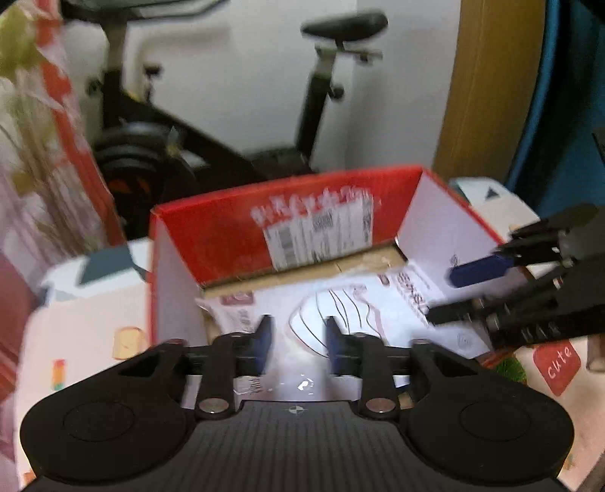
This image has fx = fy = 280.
Prompt: Could you estimate how far the wooden panel is from the camera? A rough figure will do. Say it as you would aloud. Write "N/A" for anything that's not in the picture.
Response: Eighteen inches

Prompt: What's the spatial distance between the open red cardboard box near (227,227) and pixel (519,238)? A rough figure will do. Say it as you would aloud. Write "N/A" for anything that's not in the picture.
Response: Eleven inches

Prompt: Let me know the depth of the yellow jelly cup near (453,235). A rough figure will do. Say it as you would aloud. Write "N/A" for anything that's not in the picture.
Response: N/A

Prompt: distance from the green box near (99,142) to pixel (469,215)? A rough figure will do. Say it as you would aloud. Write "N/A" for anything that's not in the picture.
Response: N/A

Prompt: Quick one: depth of the exercise bike near (212,148)? A rough figure will do. Say it as you would aloud. Write "N/A" for anything that's not in the picture.
Response: Thirty inches

